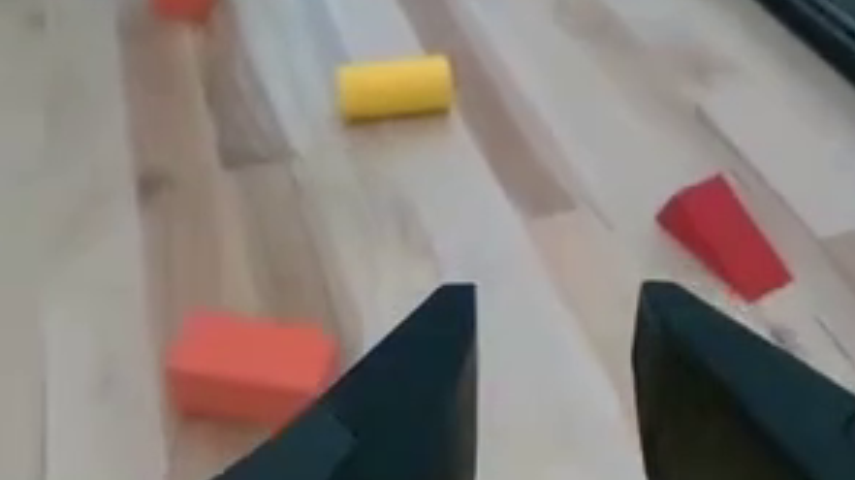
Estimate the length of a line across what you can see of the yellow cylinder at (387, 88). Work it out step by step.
Actual span: about 6.1 cm
Opposite edges: (338, 94), (450, 82)
Span in the image = sqrt((450 - 338)^2 + (94 - 82)^2) = 113 px
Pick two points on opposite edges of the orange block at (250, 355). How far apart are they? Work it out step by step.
Actual span: about 3.7 cm
Opposite edges: (243, 419), (255, 321)
Span in the image = sqrt((255 - 243)^2 + (419 - 321)^2) = 99 px
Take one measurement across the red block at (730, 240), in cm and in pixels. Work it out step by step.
Actual span: about 6.0 cm
Opposite edges: (681, 191), (776, 286)
Span in the image = sqrt((776 - 681)^2 + (286 - 191)^2) = 134 px
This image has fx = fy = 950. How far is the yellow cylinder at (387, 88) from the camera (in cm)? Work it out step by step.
Depth = focal length * actual span / span in the image = 950 * 6.1 / 113 = 51.3 cm
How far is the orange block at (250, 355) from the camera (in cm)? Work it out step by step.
Depth = focal length * actual span / span in the image = 950 * 3.7 / 99 = 35.5 cm
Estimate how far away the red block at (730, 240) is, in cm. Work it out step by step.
Depth = focal length * actual span / span in the image = 950 * 6.0 / 134 = 42.5 cm
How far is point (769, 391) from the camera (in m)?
0.08
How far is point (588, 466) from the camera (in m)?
0.36
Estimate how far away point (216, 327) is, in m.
0.37
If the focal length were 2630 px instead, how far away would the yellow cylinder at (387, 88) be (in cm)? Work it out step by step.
Depth = focal length * actual span / span in the image = 2630 * 6.1 / 113 = 142.0 cm
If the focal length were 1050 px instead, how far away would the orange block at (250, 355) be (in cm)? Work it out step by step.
Depth = focal length * actual span / span in the image = 1050 * 3.7 / 99 = 39.2 cm
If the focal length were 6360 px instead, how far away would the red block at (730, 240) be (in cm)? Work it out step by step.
Depth = focal length * actual span / span in the image = 6360 * 6.0 / 134 = 284.8 cm
